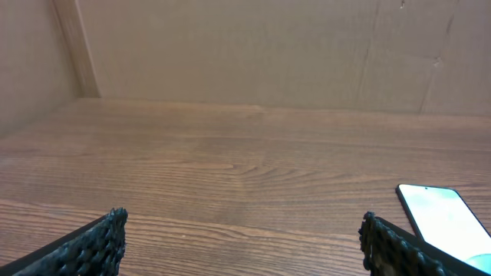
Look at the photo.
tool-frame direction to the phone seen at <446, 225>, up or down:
Down.
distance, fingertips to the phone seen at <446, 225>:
31 cm.
